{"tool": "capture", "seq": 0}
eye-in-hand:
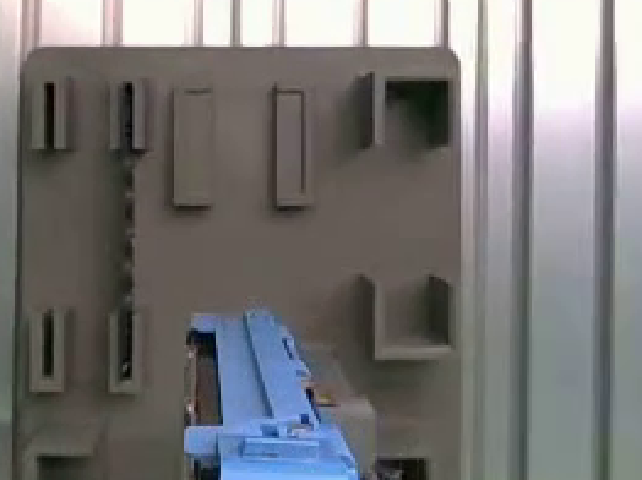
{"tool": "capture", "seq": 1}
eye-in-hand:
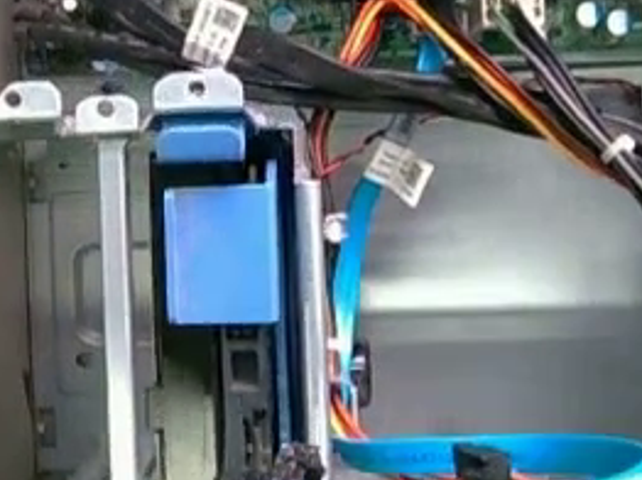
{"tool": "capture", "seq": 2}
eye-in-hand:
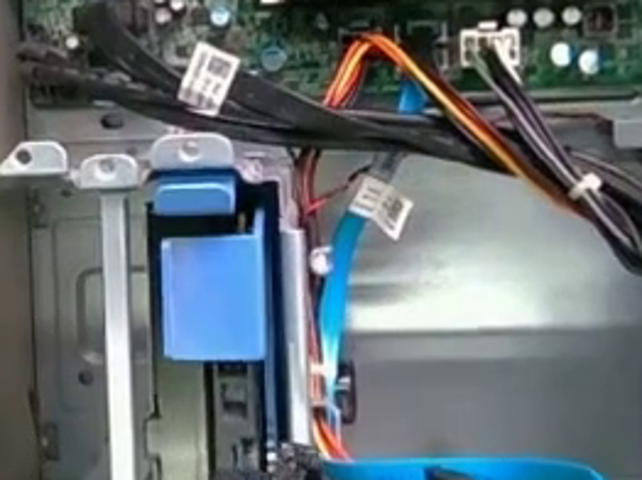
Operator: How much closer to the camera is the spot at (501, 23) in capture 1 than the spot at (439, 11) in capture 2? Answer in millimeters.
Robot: 44 mm.
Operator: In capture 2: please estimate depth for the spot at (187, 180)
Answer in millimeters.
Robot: 201 mm.
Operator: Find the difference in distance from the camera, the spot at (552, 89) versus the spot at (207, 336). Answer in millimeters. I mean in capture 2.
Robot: 139 mm.
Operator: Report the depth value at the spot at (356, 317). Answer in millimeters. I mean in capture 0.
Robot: 468 mm.
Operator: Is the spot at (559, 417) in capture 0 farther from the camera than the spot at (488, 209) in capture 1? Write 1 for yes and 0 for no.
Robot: 1
